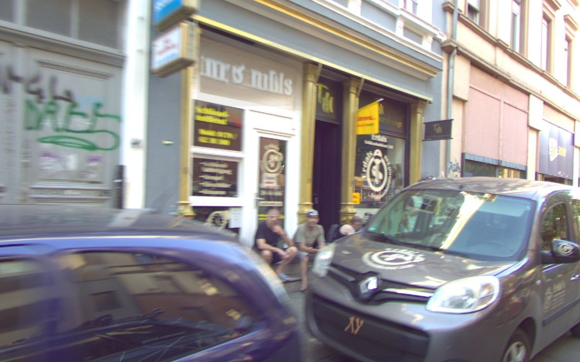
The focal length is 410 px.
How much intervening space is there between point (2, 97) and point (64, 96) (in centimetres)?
61

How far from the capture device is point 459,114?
10.9 m

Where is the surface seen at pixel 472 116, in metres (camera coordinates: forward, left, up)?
(11.24, -4.66, 1.57)

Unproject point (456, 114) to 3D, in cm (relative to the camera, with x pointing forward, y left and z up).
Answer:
(1062, -404, 155)

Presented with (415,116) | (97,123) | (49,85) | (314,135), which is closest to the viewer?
(49,85)

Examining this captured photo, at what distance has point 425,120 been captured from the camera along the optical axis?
376 inches

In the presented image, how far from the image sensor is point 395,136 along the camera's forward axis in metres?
9.86

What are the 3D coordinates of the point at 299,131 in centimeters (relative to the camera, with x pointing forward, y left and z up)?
(712, -15, 79)

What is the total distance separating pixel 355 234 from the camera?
4245mm

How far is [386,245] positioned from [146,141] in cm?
305

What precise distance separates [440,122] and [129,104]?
691cm

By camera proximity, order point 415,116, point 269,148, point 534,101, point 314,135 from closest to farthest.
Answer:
1. point 269,148
2. point 314,135
3. point 415,116
4. point 534,101

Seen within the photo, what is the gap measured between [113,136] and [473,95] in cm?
959

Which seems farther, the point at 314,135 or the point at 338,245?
the point at 314,135

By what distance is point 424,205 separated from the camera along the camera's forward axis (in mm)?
5343

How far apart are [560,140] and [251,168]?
14.8 meters

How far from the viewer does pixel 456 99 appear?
10.7 metres

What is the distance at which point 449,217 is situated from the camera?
17.8 ft

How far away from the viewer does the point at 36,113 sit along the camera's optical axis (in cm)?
433

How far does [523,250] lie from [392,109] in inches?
235

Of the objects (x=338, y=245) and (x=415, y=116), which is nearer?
(x=338, y=245)

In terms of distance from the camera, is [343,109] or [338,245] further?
[343,109]

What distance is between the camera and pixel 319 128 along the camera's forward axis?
26.9 feet
